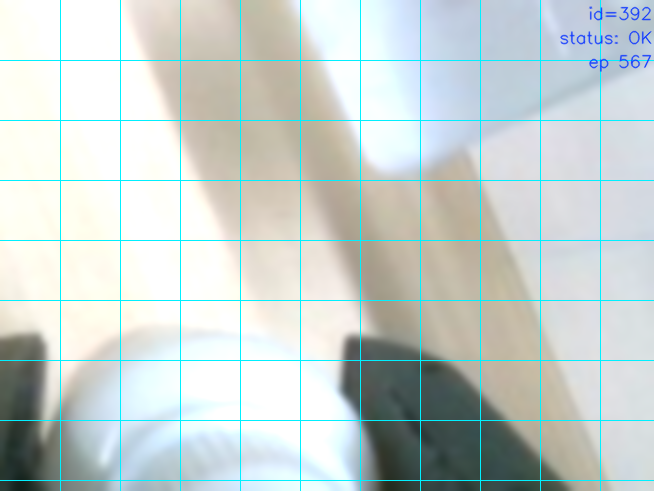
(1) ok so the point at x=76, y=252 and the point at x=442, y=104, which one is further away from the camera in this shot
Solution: The point at x=76, y=252 is the more distant one.
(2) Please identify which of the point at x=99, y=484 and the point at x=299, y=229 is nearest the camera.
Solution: Should be the point at x=99, y=484.
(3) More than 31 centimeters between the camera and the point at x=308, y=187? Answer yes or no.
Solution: No.
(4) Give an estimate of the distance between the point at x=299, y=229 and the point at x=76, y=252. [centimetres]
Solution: ~4.9 centimeters
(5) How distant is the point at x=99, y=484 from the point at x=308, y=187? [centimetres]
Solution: Somewhere around 14.9 centimeters.
